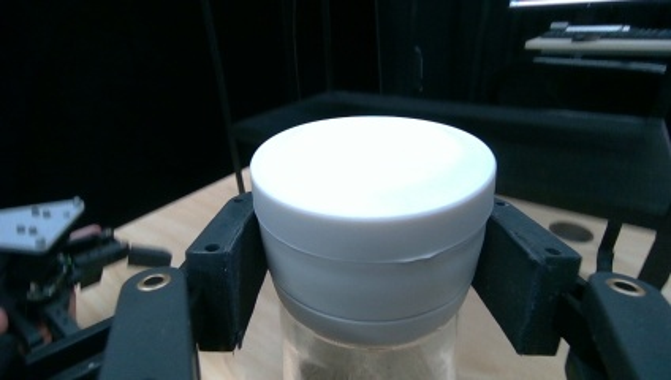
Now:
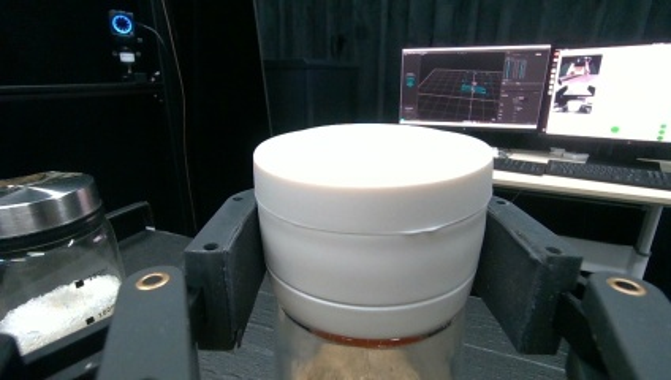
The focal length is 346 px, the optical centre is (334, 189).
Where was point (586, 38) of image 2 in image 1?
out of view
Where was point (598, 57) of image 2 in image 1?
out of view
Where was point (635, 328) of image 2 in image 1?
on the gripper
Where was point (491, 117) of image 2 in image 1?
out of view
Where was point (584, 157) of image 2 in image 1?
out of view
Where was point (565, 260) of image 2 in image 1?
on the gripper
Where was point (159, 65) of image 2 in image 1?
out of view
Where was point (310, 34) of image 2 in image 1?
out of view
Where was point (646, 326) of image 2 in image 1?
on the gripper
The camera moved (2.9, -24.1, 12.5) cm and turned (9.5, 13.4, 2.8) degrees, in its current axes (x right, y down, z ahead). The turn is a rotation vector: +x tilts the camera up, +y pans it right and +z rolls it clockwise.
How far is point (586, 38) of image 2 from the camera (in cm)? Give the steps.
Match in image 1: out of view, so can't triangulate
Estimated depth: about 138.6 cm
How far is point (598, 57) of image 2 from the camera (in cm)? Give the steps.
Match in image 1: out of view, so can't triangulate
Estimated depth: about 127.9 cm
